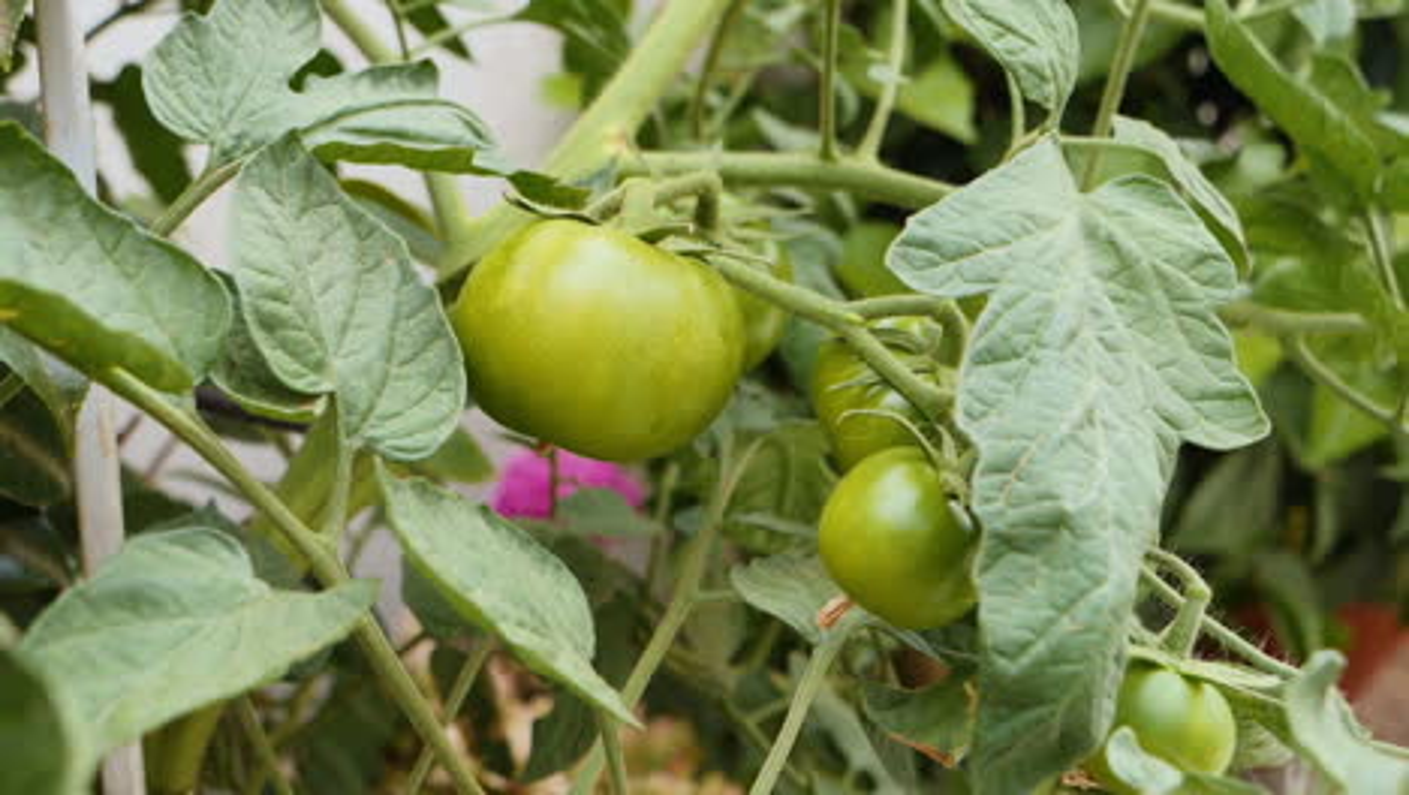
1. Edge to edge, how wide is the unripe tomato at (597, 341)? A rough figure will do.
About 7 centimeters
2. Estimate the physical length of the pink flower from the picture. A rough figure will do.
About 5 centimeters
